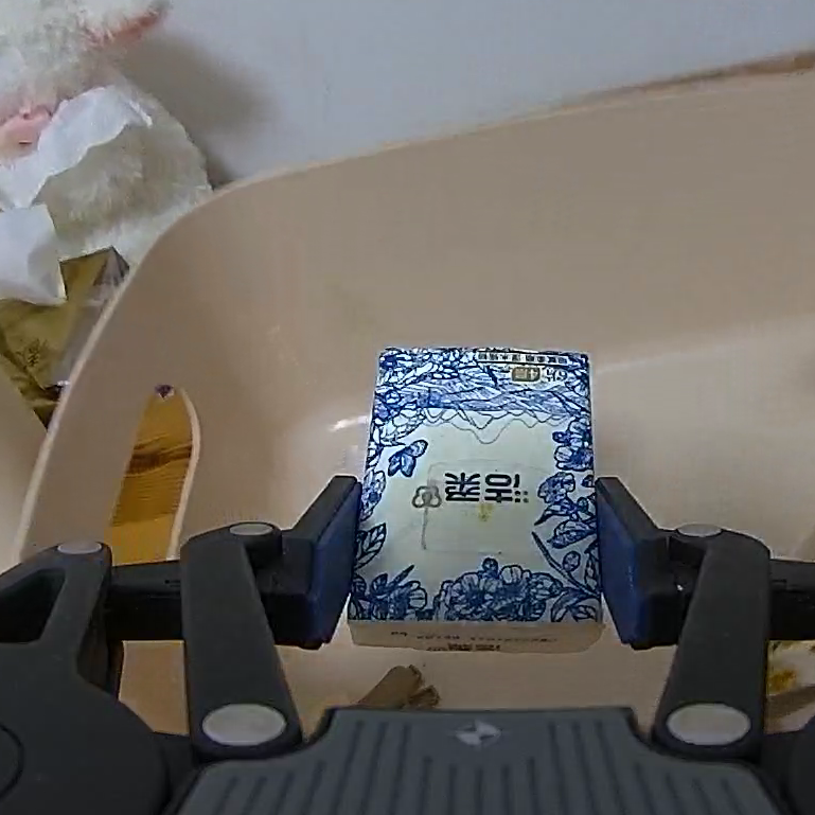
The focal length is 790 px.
Input: For the beige bin at <715, 242> to end up at the blue-patterned box at <474, 552>, does it shift right or left?
Output: left
Input: Based on the photo, is the blue-patterned box at <474, 552> too wide to grip with fingers that open to 1.7 cm?
Output: yes
Input: If the gripper picked up the beige bin at <715, 242>, would it bring it closer to the camera or farther from the camera to place it at the blue-patterned box at <474, 552>?
Output: closer
